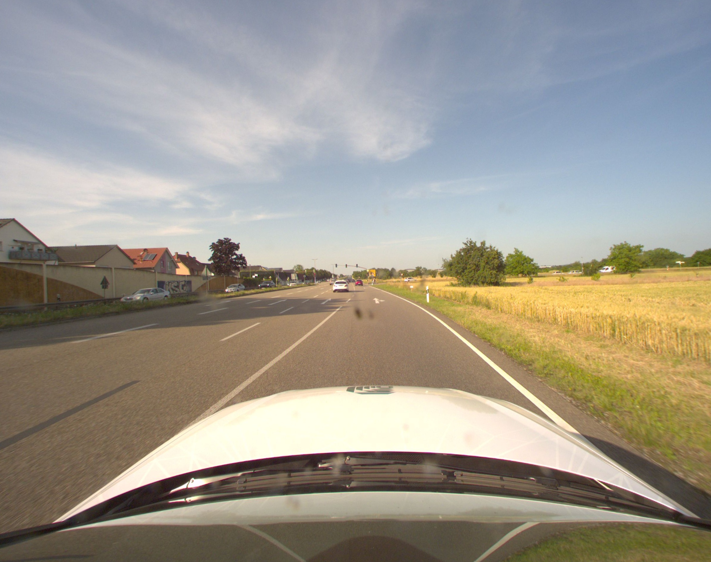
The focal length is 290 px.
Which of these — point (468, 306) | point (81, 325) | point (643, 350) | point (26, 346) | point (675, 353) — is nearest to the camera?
point (675, 353)

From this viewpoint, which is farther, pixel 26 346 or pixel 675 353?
pixel 26 346

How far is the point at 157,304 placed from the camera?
17.0m

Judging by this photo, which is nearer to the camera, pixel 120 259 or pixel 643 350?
pixel 643 350

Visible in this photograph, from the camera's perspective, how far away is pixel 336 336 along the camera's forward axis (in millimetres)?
7621

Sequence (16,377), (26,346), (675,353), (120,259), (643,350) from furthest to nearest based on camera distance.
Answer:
(120,259)
(26,346)
(643,350)
(675,353)
(16,377)

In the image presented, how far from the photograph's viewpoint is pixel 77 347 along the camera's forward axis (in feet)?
22.7

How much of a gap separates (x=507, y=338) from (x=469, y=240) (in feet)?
93.9

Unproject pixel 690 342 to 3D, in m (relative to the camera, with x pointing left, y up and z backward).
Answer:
(-6.60, -1.20, -5.38)

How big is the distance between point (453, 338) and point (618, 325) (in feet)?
13.3

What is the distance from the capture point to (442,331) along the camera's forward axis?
820cm

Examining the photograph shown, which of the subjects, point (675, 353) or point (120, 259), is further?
point (120, 259)

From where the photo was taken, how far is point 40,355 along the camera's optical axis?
624 cm

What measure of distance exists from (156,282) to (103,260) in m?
28.5

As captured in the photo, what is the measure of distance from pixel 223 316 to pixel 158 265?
6792 centimetres

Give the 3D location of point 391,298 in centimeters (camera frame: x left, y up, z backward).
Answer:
(-289, -133, -2279)

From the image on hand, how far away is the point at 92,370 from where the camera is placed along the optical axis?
512cm

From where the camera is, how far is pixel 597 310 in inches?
319

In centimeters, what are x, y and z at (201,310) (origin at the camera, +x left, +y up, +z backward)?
(799, -151, -1528)

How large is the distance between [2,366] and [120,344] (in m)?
1.83

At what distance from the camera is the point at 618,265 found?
7224 centimetres

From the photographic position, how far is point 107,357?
6025 mm

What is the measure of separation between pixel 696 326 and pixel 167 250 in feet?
271
